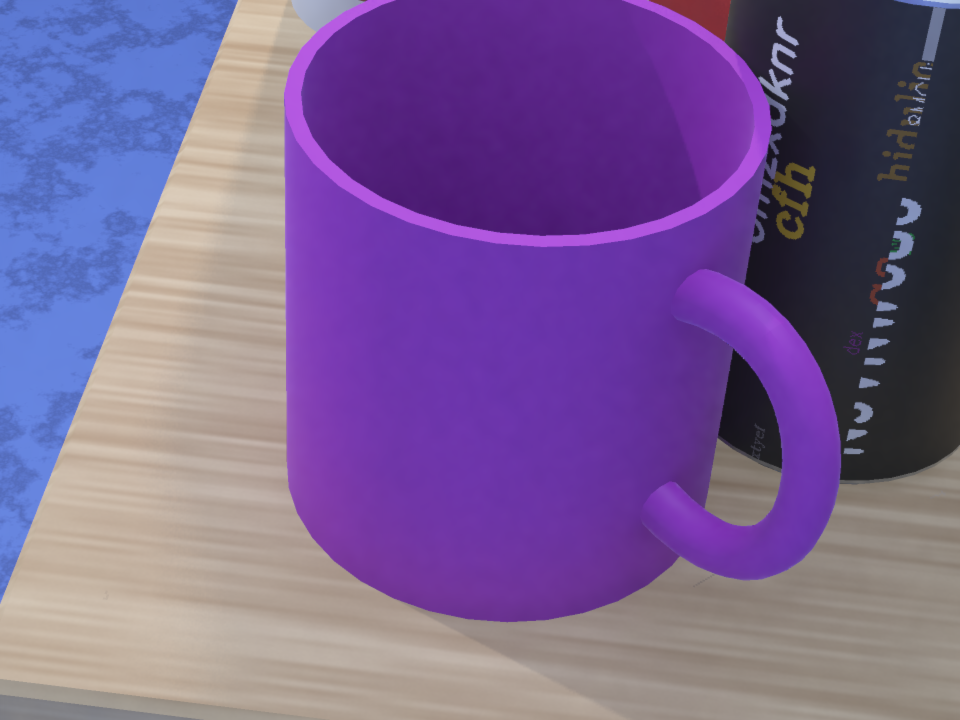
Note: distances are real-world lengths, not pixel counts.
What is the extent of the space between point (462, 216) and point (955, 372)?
10.7 cm

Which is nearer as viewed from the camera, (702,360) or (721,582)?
(702,360)

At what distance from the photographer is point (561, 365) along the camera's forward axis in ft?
1.18

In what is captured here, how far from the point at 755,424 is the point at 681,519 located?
4.7 centimetres

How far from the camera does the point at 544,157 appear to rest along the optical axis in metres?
0.43

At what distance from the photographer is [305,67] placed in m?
0.38

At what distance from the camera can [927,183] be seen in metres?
0.38

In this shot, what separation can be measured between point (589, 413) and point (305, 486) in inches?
2.75

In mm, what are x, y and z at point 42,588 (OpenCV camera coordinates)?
(-84, 44, 401)

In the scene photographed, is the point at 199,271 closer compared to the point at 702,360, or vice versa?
the point at 702,360

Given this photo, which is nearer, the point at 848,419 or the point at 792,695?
the point at 792,695

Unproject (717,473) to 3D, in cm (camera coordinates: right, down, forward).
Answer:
(5.0, 2.4, 43.6)

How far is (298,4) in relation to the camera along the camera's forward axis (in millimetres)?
564

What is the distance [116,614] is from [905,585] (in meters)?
0.15

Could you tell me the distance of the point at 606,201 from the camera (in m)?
0.43

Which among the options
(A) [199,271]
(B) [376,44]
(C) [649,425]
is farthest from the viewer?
(A) [199,271]

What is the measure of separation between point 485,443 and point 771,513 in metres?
0.05

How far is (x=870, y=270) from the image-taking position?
39.4 centimetres

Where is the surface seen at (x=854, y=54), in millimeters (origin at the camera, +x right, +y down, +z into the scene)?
(66, -54, 367)

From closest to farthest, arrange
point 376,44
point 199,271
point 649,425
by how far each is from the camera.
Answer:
point 649,425 < point 376,44 < point 199,271

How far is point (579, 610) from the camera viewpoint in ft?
1.32

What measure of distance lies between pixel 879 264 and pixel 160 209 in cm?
18.4

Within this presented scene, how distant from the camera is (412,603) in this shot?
0.40 metres
